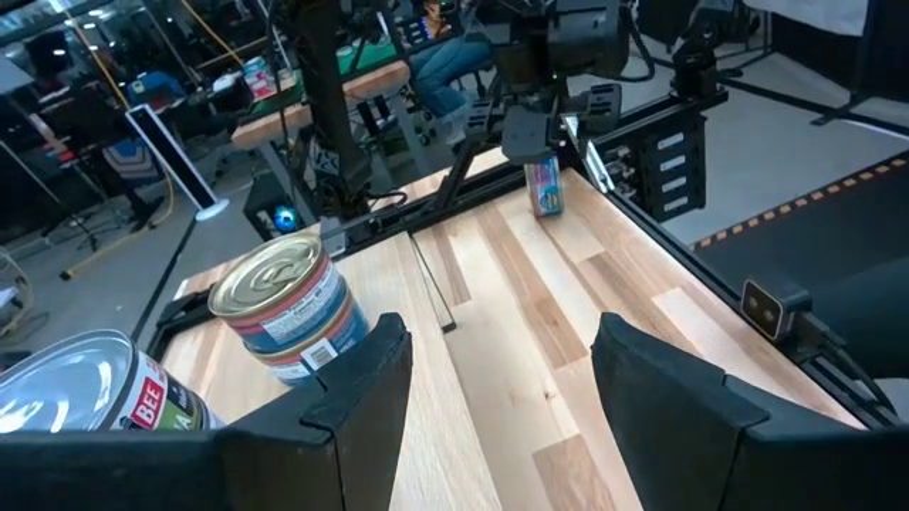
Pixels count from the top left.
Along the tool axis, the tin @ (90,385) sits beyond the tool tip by 1.6cm.
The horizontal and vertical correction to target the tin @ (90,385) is 11.9cm left and 2.5cm down.
